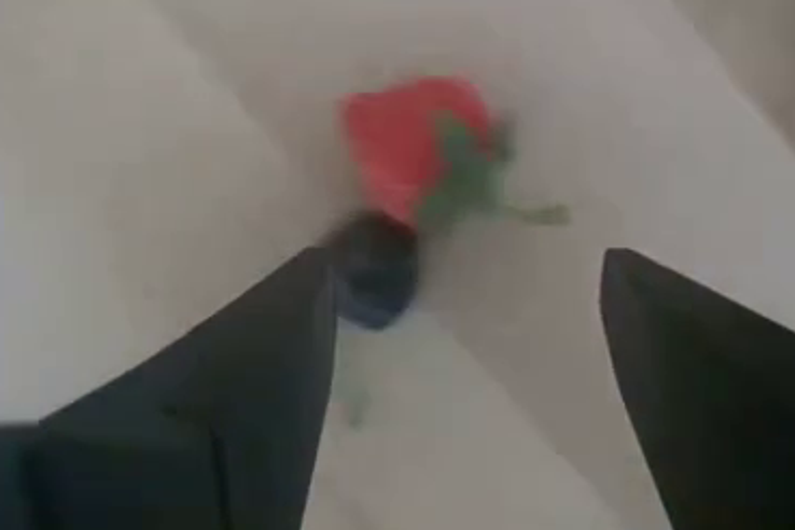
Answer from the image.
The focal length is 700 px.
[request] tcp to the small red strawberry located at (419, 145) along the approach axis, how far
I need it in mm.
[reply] around 39 mm
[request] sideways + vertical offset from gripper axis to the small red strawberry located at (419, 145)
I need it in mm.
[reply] left by 10 mm; up by 10 mm
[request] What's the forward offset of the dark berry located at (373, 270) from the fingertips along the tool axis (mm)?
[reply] around 35 mm
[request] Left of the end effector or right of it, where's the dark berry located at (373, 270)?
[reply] left
